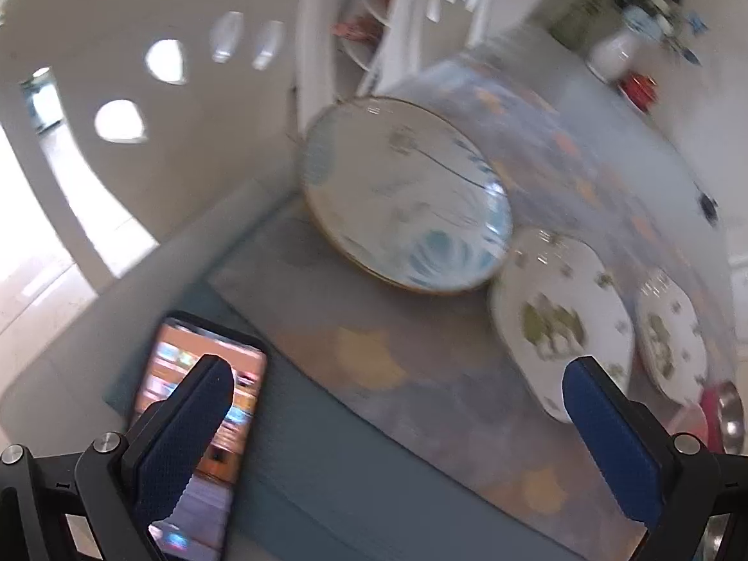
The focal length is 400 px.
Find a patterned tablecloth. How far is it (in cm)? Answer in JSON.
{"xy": [374, 395], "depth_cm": 25.9}
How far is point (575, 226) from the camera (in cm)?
45.4
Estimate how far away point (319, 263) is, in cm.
29.1
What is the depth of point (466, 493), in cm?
24.9
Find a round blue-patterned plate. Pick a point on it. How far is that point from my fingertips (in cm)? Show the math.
Where the fingertips would meet: pixel (394, 348), depth ≈ 13.1 cm
Round blue-patterned plate: pixel (406, 196), depth ≈ 35.7 cm
Forward = object depth - fingertip depth = 35.7 - 13.1 = 22.6 cm
Right of the fingertips ≈ 1.0 cm
Down from the fingertips ≈ -7.9 cm
Distance = √(forward² + right² + down²) = √(22.6² + 1.0² + (-7.9)²) = 24.0 cm
